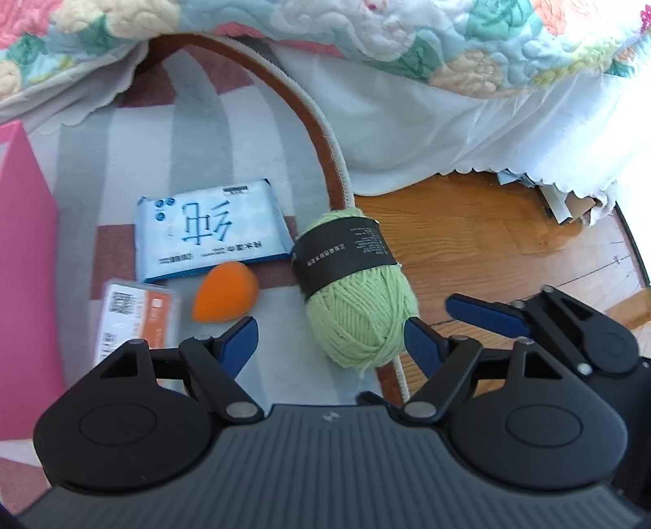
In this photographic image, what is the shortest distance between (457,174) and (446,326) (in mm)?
267

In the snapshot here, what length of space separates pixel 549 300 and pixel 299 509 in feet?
0.596

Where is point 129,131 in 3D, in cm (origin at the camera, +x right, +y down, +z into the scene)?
(-19.8, -12.0, 23.9)

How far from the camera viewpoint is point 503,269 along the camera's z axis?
0.382m

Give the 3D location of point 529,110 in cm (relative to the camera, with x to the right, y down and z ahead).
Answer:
(25.4, -18.1, 29.4)

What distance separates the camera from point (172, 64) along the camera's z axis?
0.242 metres

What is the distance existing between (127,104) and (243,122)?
135 millimetres

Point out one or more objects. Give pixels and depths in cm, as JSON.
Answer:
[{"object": "striped rug", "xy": [195, 121], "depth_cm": 26.6}]

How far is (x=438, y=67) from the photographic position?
7.56 inches

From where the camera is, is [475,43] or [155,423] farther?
[475,43]

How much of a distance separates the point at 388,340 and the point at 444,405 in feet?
0.447

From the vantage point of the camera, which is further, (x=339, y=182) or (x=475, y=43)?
(x=339, y=182)

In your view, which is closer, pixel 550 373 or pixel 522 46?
pixel 550 373

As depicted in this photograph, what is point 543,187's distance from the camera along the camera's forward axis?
54.8 cm

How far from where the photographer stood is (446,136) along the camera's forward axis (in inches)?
10.74

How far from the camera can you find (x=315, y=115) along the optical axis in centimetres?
23.4

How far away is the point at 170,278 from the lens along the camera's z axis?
8.53 inches

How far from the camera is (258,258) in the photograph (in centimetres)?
23.4
